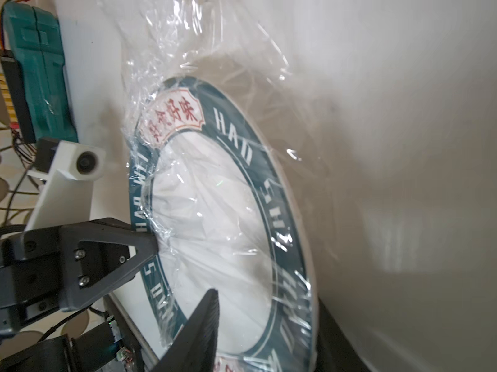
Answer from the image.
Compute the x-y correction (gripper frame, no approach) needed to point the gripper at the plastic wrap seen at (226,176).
Move the gripper 1.5cm left and 4.5cm up.
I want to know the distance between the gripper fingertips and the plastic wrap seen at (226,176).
Something like 5.6cm.
